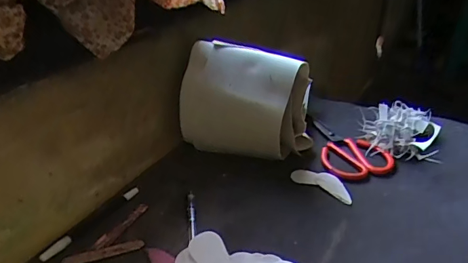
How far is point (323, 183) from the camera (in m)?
0.578
